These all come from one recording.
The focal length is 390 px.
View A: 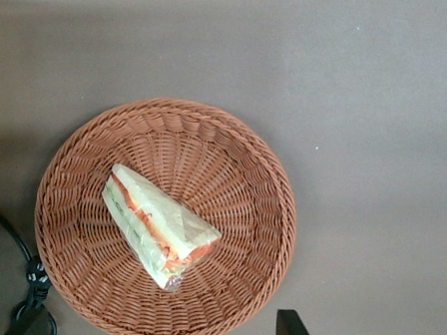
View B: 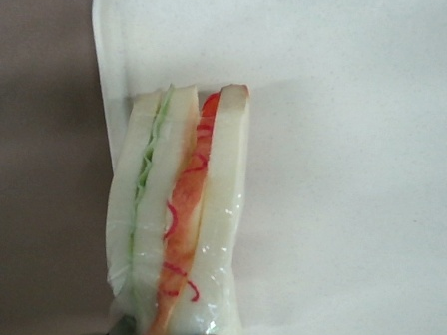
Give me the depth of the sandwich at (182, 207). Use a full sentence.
Looking through the camera, the sandwich at (182, 207) is about 132 millimeters away.
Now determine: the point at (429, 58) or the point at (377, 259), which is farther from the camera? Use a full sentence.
Between the point at (429, 58) and the point at (377, 259), the one lying at greater depth is the point at (377, 259).
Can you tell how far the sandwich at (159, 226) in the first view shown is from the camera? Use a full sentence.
The sandwich at (159, 226) in the first view shown appears at a camera distance of 377 millimeters.
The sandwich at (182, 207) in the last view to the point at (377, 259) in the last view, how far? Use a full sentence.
The distance from the sandwich at (182, 207) in the last view to the point at (377, 259) in the last view is 149 millimeters.
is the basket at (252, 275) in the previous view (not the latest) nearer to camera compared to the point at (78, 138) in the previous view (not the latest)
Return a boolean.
false
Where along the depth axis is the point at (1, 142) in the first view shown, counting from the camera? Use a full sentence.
The z-distance from the camera to the point at (1, 142) in the first view shown is 444 millimeters.
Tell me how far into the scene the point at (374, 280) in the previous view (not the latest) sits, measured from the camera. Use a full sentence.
The camera is separated from the point at (374, 280) in the previous view (not the latest) by 522 millimeters.
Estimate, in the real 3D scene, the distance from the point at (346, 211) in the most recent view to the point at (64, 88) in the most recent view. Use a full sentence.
A straight line from the point at (346, 211) in the most recent view to the point at (64, 88) in the most recent view would be 163 millimeters long.
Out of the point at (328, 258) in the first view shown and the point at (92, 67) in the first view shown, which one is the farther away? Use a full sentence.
Checking the point at (328, 258) in the first view shown against the point at (92, 67) in the first view shown, the farther from the camera turns out to be the point at (328, 258) in the first view shown.
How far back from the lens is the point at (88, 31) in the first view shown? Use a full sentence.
The camera is separated from the point at (88, 31) in the first view shown by 433 millimeters.
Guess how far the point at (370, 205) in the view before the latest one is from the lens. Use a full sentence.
The distance from the camera to the point at (370, 205) in the view before the latest one is 502 millimeters.
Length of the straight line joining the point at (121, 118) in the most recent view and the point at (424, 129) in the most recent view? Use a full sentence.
The real-world distance between the point at (121, 118) in the most recent view and the point at (424, 129) in the most recent view is approximately 155 millimeters.
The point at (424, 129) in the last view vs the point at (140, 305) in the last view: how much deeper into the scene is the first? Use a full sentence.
Along the depth axis, the point at (424, 129) in the last view lies beyond the point at (140, 305) in the last view by 88 millimeters.
